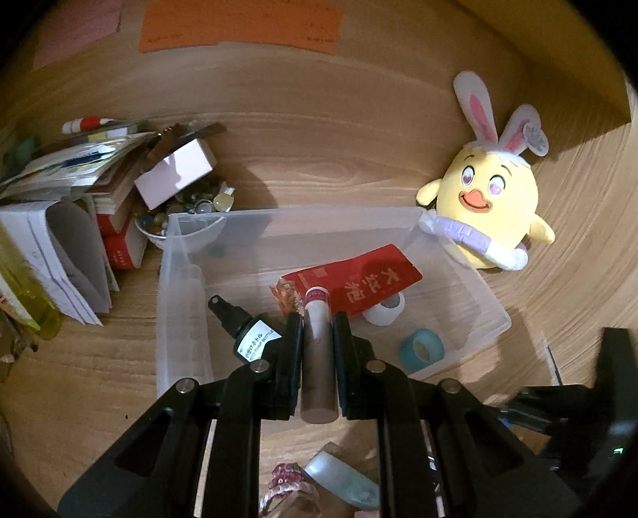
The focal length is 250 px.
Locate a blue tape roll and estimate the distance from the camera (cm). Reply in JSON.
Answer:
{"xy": [420, 349], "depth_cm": 19.9}

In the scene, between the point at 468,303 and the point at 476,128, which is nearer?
the point at 468,303

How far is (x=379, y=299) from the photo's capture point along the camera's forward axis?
0.207 m

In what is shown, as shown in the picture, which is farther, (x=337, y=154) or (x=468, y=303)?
(x=337, y=154)

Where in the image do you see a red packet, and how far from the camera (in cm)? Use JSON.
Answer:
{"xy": [359, 285], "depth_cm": 21.5}

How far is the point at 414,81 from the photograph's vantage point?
22.8cm

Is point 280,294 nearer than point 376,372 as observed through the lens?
No

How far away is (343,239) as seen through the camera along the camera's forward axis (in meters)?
0.247

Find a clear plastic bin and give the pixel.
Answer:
[176, 255]

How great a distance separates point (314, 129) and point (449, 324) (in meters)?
0.265

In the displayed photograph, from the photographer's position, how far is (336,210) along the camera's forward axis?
21.7 centimetres

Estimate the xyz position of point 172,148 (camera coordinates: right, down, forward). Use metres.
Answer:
(-0.126, -0.095, 0.168)

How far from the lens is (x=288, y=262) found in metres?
0.247

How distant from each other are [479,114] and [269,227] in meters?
0.312

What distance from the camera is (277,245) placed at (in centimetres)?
22.5

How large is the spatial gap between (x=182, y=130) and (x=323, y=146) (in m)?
0.164

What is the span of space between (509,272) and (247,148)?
435mm

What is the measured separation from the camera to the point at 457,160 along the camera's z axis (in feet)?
0.944

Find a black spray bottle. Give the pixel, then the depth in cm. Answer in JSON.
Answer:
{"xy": [243, 330], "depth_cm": 15.3}

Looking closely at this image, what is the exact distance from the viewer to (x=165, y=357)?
97 mm

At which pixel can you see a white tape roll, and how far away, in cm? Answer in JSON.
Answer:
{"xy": [384, 310], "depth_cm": 20.9}

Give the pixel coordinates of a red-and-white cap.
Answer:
(87, 124)

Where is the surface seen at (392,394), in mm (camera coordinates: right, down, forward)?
(22, 41, 63)
